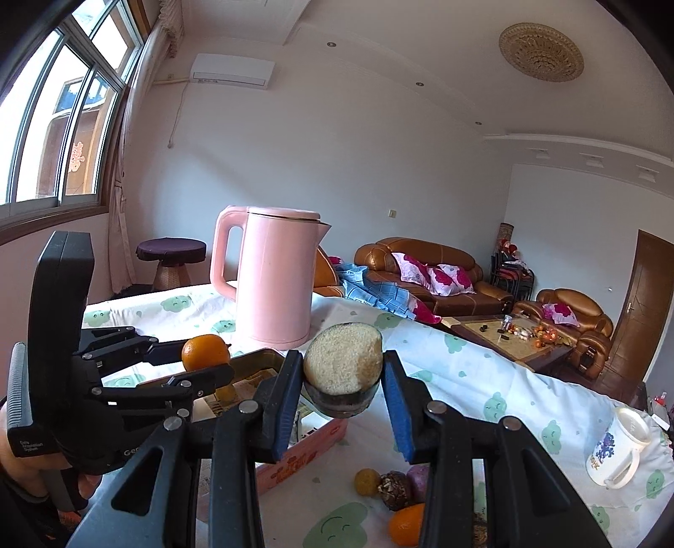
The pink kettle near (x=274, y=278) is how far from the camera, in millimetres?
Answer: Around 391mm.
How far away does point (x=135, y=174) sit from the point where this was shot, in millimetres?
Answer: Around 1642mm.
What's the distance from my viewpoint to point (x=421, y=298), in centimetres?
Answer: Around 221.6cm.
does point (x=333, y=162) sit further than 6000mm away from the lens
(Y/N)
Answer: N.
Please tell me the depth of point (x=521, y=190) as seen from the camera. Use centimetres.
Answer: Around 353.0cm.
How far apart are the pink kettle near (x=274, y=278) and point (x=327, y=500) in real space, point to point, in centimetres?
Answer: Around 31.2cm.
